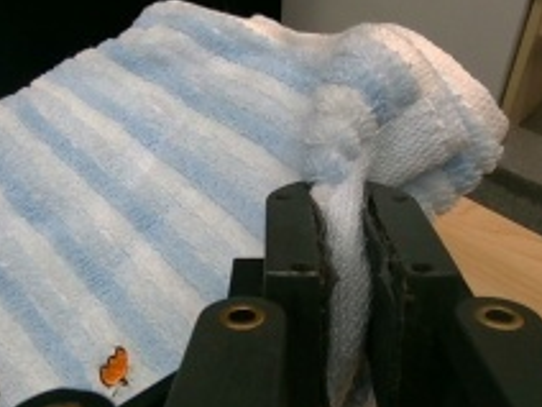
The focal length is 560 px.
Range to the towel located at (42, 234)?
about 0.144 metres

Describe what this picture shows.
A black gripper pinches a blue and white striped towel, with a small orange mark or object at the lower left and a light wooden surface at the right.

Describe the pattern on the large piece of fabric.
It has alternating light blue and white stripes.

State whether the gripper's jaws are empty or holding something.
Holding something

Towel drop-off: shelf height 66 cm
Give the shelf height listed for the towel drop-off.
66 cm

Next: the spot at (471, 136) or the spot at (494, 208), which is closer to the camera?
the spot at (471, 136)

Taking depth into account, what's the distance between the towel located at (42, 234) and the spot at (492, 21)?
about 1.311 metres

